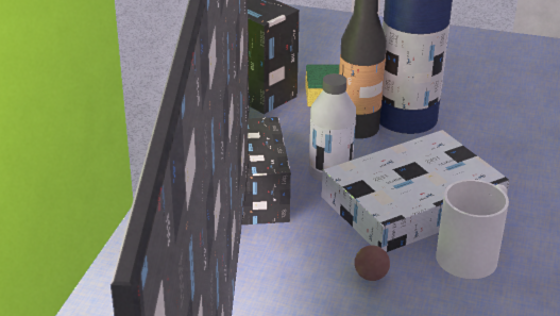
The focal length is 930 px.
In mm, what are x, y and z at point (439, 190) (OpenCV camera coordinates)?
(191, 39, 1141)

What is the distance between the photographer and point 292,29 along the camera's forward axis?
1.328m

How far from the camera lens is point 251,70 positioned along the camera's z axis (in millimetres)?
1340

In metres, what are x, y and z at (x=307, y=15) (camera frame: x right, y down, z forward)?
(0.048, -0.248, 1.630)

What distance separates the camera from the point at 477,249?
3.457ft

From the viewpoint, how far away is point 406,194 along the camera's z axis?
44.67 inches

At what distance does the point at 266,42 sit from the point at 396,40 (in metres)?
0.179

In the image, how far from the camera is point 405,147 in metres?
1.217

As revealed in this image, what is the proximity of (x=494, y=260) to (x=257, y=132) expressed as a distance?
0.325 m

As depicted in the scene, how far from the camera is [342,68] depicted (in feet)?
4.158

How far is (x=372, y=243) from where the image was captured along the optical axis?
3.666ft

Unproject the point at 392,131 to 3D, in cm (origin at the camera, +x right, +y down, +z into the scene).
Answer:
(15.8, -3.7, 132.8)

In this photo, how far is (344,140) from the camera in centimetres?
119.2

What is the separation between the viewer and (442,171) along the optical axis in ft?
3.851
